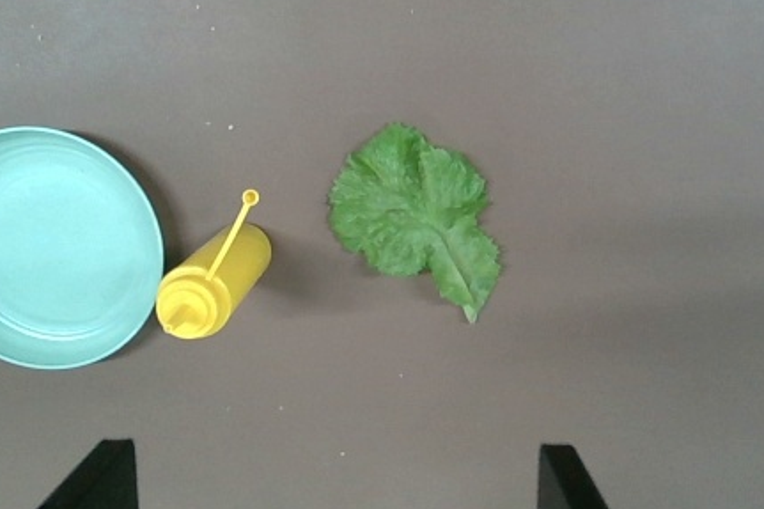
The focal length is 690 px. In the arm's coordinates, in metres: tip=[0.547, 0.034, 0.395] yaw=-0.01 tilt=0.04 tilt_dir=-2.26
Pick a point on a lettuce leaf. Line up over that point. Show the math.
Lettuce leaf: at (417, 217)
Where the gripper would land: (383, 213)
Offset right in the picture ≈ 0.027 m
Offset up in the picture ≈ -0.004 m
Picture right, in the arm's axes = (cos(yaw), sin(yaw)) = (cos(-0.01), sin(-0.01)) = (1.000, -0.010)
Picture up, in the arm's axes = (-sin(yaw), cos(yaw)) = (0.010, 1.000)
Move = offset right × picture right + offset up × picture up = 0.027 × (1.000, -0.010) + (-0.004) × (0.010, 1.000) = (0.027, -0.004) m
Goal = tip + move = (0.547, 0.034) + (0.027, -0.004) = (0.574, 0.030) m
Distance to move = √(0.027² + (-0.004)²) = 0.027 m
Lined up before moving (within 0.02 m)? 0.027 ≥ 0.02, so no
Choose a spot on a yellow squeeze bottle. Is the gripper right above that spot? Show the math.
Yellow squeeze bottle: at (215, 286)
Where the gripper would land: (383, 213)
Offset right in the picture ≈ -0.100 m
Offset up in the picture ≈ -0.023 m
Picture right, in the arm's axes = (cos(yaw), sin(yaw)) = (cos(-0.01), sin(-0.01)) = (1.000, -0.010)
Picture up, in the arm's axes = (-sin(yaw), cos(yaw)) = (0.010, 1.000)
Move = offset right × picture right + offset up × picture up = -0.100 × (1.000, -0.010) + (-0.023) × (0.010, 1.000) = (-0.100, -0.022) m
Goal = tip + move = (0.547, 0.034) + (-0.100, -0.022) = (0.447, 0.012) m
Distance to move = √((-0.100)² + (-0.022)²) = 0.102 m
Lined up (within 0.02 m)? 0.102 ≥ 0.02, so no
